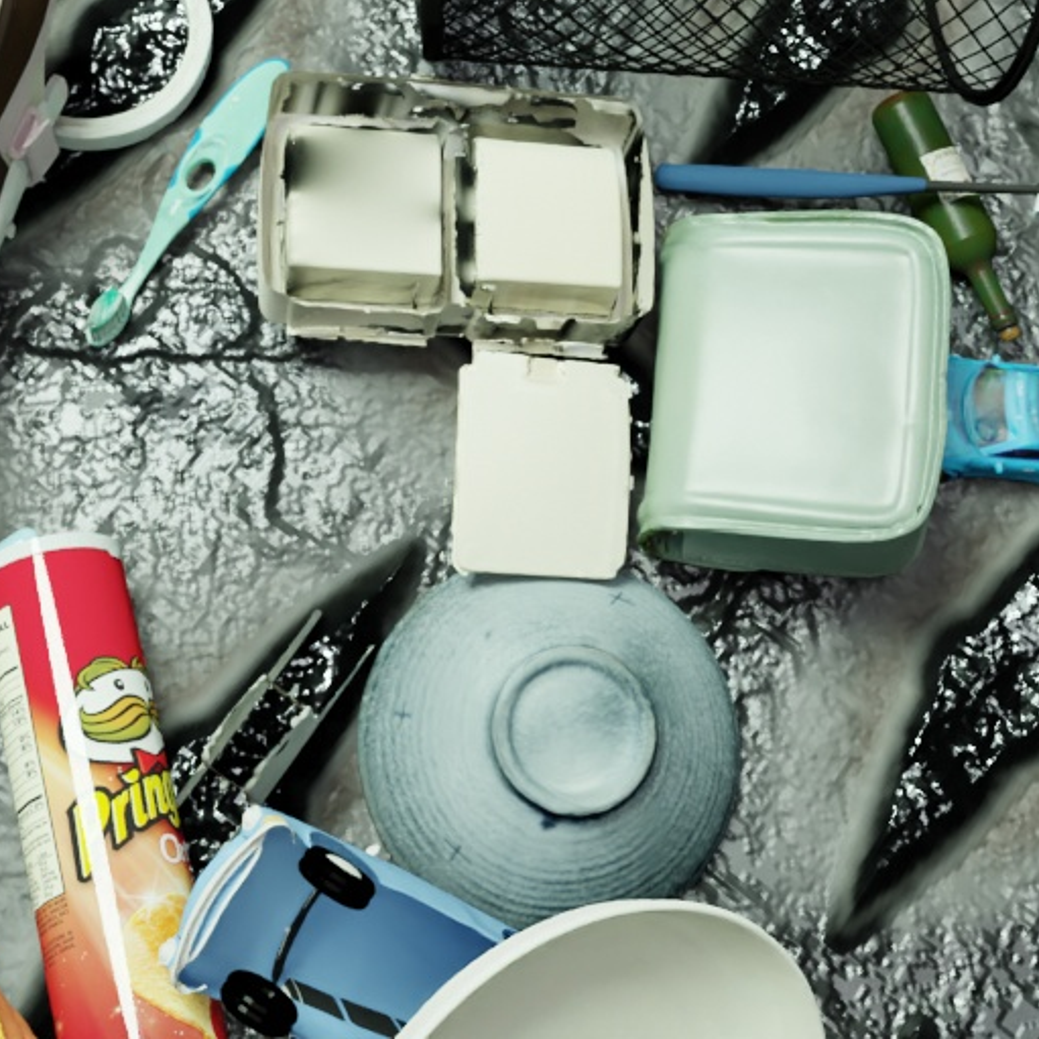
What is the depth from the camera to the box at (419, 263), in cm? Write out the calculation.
Edges: (463, 84), (463, 573)
True size across the view ≈ 17.7 cm
Apparent size = 573 - 84 = 489 px
Focal length ≈ 1870 px
Distance from the camera = focal length · true size / apparent size = 1870 · 17.7 / 489 = 67.7 cm
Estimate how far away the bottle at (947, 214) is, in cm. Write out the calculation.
Edges: (895, 93), (1011, 342)
True size across the view ≈ 10.7 cm
Apparent size = √((1011 - 895)² + (342 - 93)²) = 275 px
Distance from the camera = focal length · true size / apparent size = 1870 · 10.7 / 275 = 72.8 cm
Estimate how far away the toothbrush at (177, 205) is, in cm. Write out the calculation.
Edges: (288, 62), (87, 337)
True size across the view ≈ 12.8 cm
Apparent size = √((288 - 87)² + (337 - 62)²) = 341 px
Distance from the camera = focal length · true size / apparent size = 1870 · 12.8 / 341 = 70.2 cm
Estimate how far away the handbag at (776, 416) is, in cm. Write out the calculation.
Edges: (795, 211), (795, 572)
True size across the view ≈ 13.0 cm
Apparent size = 572 - 211 = 361 px
Distance from the camera = focal length · true size / apparent size = 1870 · 13.0 / 361 = 67.3 cm
